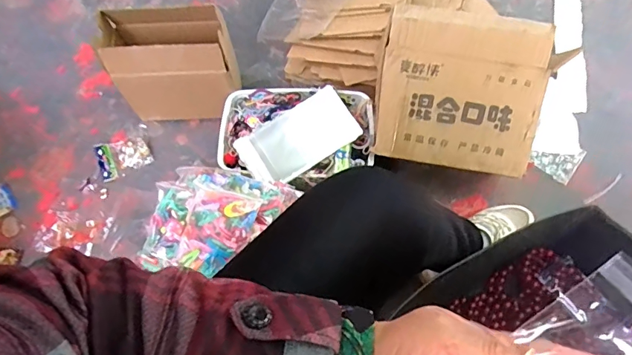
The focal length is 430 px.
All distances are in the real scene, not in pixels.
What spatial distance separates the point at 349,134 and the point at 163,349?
577 mm

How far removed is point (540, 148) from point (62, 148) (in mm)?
1011

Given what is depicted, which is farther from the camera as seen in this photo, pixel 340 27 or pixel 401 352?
pixel 340 27

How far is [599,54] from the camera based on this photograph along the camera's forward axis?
1.016 m

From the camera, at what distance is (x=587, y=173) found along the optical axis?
89.1cm

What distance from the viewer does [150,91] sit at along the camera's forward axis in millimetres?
873

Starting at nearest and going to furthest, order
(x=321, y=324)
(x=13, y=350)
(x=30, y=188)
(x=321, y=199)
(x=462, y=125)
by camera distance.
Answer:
1. (x=13, y=350)
2. (x=321, y=324)
3. (x=321, y=199)
4. (x=462, y=125)
5. (x=30, y=188)

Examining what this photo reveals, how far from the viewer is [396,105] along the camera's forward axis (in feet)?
2.501

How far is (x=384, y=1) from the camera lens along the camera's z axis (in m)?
0.936

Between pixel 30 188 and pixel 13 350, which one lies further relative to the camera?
pixel 30 188

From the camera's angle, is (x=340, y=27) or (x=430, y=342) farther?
(x=340, y=27)

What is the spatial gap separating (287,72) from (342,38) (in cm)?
15.0

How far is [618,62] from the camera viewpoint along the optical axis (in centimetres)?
101.3

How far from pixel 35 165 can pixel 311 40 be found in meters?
0.642

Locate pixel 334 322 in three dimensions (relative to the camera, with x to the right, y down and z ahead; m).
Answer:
(0.012, 0.090, 0.265)

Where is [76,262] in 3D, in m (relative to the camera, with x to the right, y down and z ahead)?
(-0.161, 0.057, 0.288)

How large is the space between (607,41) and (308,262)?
101.9 cm

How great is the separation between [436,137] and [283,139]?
27.5 cm

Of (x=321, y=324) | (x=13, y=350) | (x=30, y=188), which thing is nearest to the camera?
(x=13, y=350)

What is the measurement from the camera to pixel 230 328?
0.266m

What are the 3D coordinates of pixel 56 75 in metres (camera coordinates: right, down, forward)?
(-0.617, -0.243, 1.023)

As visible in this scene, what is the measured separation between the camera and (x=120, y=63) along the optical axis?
77.1 centimetres

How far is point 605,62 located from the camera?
100.8cm
